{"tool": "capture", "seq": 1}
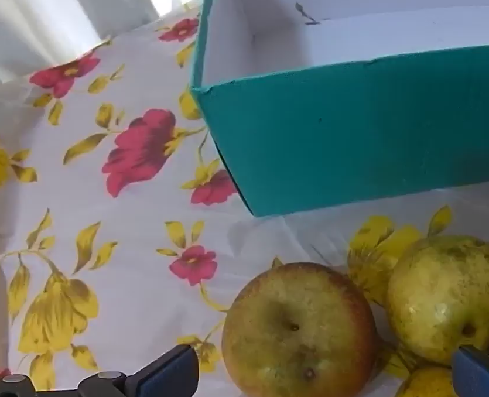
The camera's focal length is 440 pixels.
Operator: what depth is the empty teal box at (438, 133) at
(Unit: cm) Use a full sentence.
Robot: The distance from the camera to the empty teal box at (438, 133) is 20.5 centimetres.
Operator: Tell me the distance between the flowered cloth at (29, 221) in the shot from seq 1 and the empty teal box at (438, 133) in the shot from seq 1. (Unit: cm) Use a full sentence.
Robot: Taking depth into account, the flowered cloth at (29, 221) in the shot from seq 1 and the empty teal box at (438, 133) in the shot from seq 1 are 31.6 centimetres apart.
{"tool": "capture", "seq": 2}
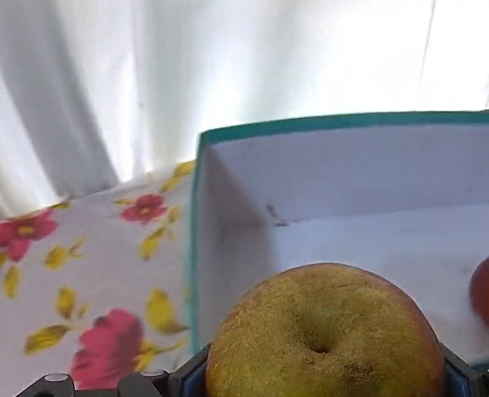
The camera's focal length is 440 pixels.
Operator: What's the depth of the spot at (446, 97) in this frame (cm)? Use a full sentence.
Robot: Seen from the camera, the spot at (446, 97) lies at a depth of 49.5 centimetres.
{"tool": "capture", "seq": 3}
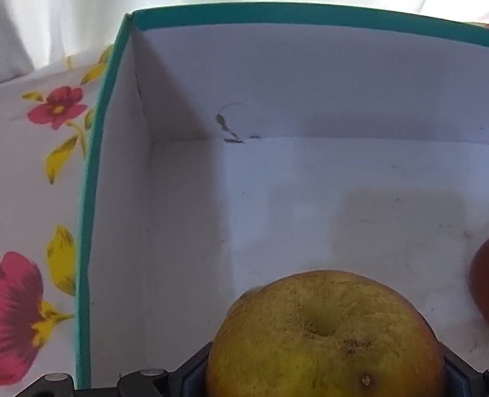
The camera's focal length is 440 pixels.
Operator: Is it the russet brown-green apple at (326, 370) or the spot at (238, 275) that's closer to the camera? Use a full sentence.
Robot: The nearer to the camera, of the russet brown-green apple at (326, 370) and the spot at (238, 275), is the russet brown-green apple at (326, 370).
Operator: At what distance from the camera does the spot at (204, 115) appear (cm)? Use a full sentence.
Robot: The spot at (204, 115) appears at a camera distance of 26.7 centimetres.
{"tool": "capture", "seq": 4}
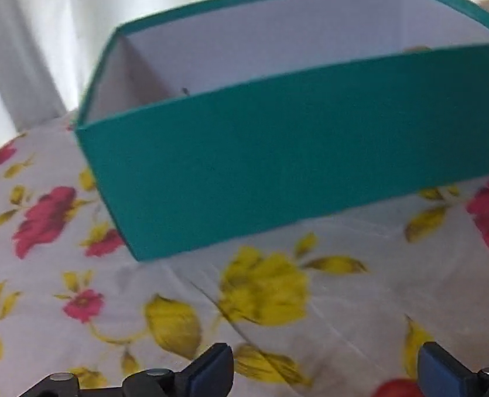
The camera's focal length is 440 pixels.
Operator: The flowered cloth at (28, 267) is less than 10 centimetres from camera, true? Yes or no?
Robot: No.
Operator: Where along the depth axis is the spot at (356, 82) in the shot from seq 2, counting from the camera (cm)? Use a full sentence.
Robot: The photo places the spot at (356, 82) in the shot from seq 2 at a depth of 45.6 centimetres.
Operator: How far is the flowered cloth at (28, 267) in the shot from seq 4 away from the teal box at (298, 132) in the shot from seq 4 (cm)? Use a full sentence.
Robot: The 3D distance between the flowered cloth at (28, 267) in the shot from seq 4 and the teal box at (298, 132) in the shot from seq 4 comes to 22.9 centimetres.
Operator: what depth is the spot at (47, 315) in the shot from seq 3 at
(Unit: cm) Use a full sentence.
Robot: Relative to the camera, the spot at (47, 315) in the shot from seq 3 sits at a depth of 22.9 centimetres.
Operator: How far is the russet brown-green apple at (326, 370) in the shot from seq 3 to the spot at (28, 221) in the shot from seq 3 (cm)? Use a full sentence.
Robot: From the russet brown-green apple at (326, 370) in the shot from seq 3 to the spot at (28, 221) in the shot from seq 3 it is 23.0 centimetres.
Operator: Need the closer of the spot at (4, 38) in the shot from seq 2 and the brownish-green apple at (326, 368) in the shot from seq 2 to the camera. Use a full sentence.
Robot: Between the spot at (4, 38) in the shot from seq 2 and the brownish-green apple at (326, 368) in the shot from seq 2, the one that comes first in depth is the brownish-green apple at (326, 368) in the shot from seq 2.
